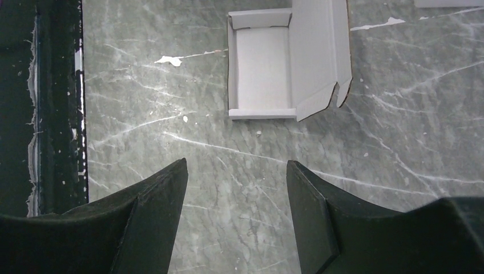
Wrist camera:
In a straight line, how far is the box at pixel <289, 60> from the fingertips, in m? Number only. 0.215
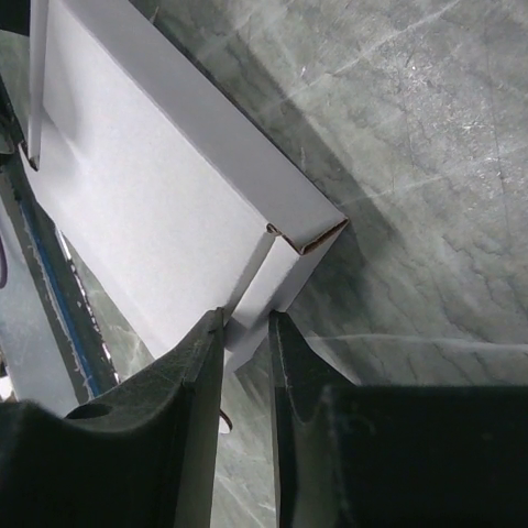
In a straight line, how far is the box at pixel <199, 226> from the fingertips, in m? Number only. 0.034
